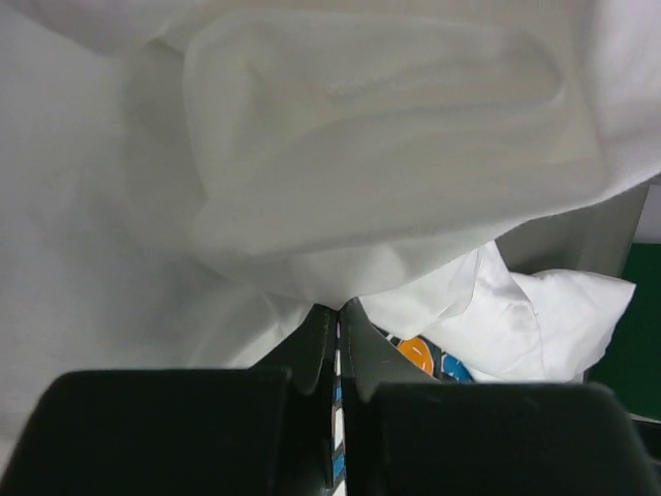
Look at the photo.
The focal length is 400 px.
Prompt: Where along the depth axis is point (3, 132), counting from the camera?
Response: 8.6 centimeters.

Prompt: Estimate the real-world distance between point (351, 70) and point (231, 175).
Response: 5.4 centimeters.

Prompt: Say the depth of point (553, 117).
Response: 16.6 centimeters.

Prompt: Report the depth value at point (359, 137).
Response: 14.3 centimeters.

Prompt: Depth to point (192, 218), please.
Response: 12.2 centimeters.

